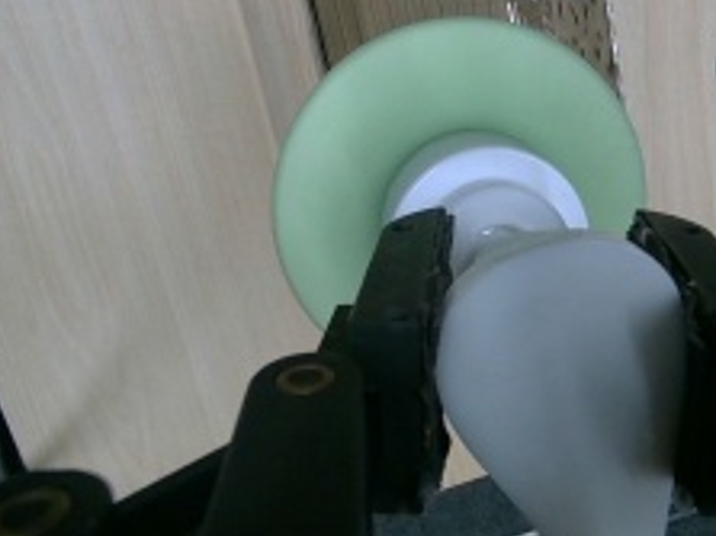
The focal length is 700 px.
What's the camera's distance to pixel <669, 300>? I need it in centimeters. Format: JSON
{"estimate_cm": 8.0}
30 cm — is pixel <460, 52> closer than that to the camera? Format: JSON
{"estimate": true}
Can you tell how far pixel <33, 428> is from the camera? I need it in centimeters. Format: JSON
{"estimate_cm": 45.8}
Next: pixel <637, 502> or pixel <444, 207>, which is closer to the camera? Format: JSON
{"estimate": "pixel <637, 502>"}
Which is nearer in depth, pixel <547, 56> or pixel <634, 418>? Format: JSON
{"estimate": "pixel <634, 418>"}
Give the 3D distance separating pixel <634, 418> and pixel <33, 428>. I need it in centimeters. Format: JSON
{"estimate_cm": 44.5}
How much is the distance from pixel <547, 56> to pixel <669, 300>? I need it in centimeters. Format: JSON
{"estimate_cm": 10.0}
